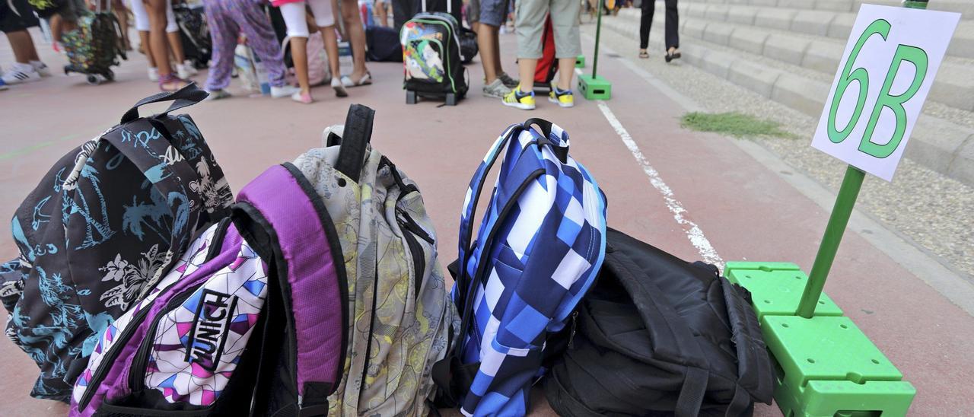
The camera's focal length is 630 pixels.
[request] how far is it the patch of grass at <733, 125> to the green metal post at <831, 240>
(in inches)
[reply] Roughly 59.8 in
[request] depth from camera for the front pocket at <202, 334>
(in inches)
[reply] Roughly 30.7 in
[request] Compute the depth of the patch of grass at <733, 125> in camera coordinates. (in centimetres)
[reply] Roughly 231.9 cm
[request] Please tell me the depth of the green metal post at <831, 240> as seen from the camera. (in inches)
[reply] Roughly 35.5 in
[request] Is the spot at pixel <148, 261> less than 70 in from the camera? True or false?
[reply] True
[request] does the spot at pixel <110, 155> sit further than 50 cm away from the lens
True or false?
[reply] True
